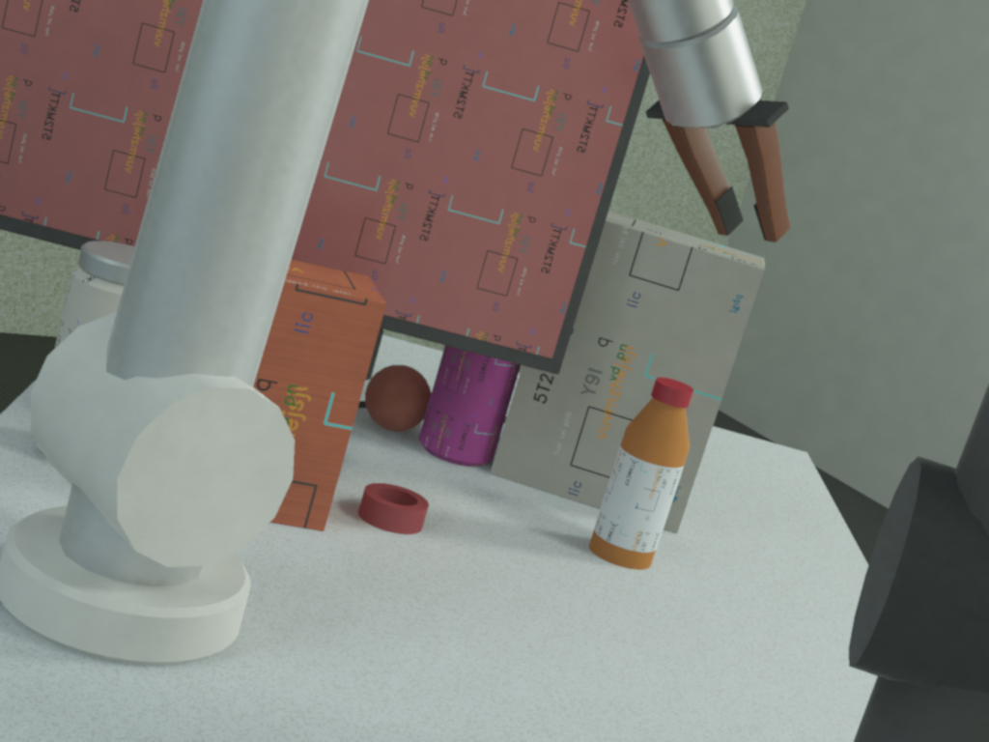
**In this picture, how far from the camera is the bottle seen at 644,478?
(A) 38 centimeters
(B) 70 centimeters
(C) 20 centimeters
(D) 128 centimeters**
(D) 128 centimeters

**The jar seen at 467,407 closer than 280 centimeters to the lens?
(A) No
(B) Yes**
(B) Yes

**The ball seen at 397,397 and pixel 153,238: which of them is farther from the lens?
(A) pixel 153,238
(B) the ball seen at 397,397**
(B) the ball seen at 397,397

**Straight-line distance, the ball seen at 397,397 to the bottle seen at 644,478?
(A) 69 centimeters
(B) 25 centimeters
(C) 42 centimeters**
(B) 25 centimeters

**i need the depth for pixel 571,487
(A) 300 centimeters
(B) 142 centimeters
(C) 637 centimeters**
(B) 142 centimeters

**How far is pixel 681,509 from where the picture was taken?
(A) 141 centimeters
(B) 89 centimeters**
(A) 141 centimeters

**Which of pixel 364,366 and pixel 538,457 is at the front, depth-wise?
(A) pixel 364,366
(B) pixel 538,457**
(A) pixel 364,366

